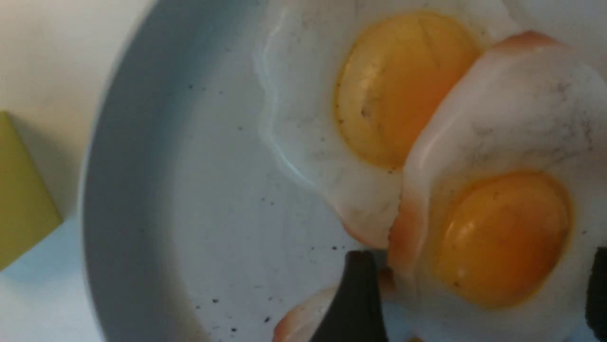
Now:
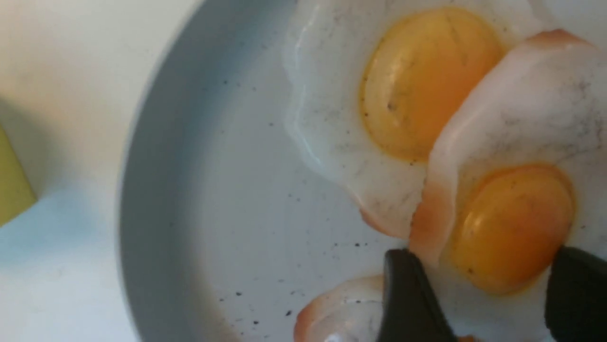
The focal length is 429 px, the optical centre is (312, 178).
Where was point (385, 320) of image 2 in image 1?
on the gripper
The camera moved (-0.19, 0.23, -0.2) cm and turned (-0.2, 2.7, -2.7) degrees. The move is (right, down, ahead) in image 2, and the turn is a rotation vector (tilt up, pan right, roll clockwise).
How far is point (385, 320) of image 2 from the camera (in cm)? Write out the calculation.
Same point in image 1: it moves with the camera, so can't triangulate
Depth by eye ≈ 8.6 cm
